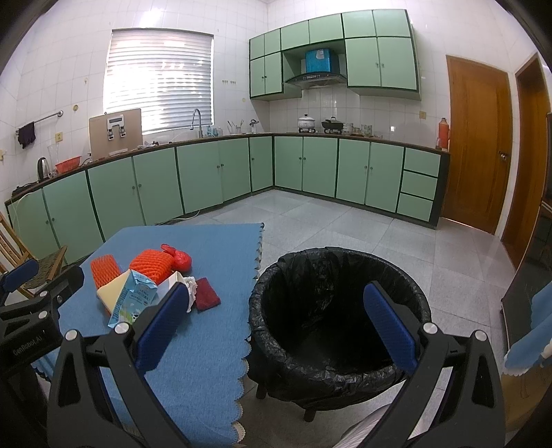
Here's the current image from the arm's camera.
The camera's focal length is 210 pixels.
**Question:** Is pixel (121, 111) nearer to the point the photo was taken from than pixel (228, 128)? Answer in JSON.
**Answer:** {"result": true}

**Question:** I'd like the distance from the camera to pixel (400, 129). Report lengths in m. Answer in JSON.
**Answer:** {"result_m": 1.84}

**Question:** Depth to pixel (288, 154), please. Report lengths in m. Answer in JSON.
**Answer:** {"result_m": 2.38}

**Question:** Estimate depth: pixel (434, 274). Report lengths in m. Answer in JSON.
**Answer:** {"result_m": 1.06}

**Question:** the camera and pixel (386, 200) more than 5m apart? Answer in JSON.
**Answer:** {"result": false}

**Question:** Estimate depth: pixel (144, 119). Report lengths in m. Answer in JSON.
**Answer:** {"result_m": 1.62}

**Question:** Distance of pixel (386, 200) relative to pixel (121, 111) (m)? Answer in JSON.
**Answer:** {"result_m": 2.54}

